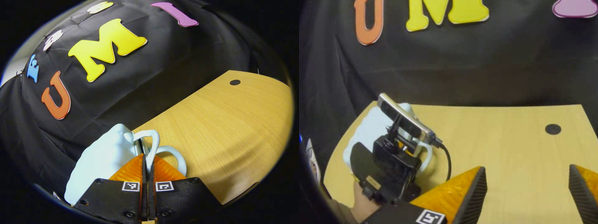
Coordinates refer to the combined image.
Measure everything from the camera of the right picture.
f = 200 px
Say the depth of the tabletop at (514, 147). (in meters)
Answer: roughly 0.567 m
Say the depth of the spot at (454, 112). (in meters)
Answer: roughly 0.813 m
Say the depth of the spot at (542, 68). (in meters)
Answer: roughly 0.605 m
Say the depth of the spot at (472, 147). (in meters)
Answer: roughly 0.617 m
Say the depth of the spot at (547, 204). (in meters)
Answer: roughly 0.375 m
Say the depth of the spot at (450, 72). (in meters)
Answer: roughly 0.764 m
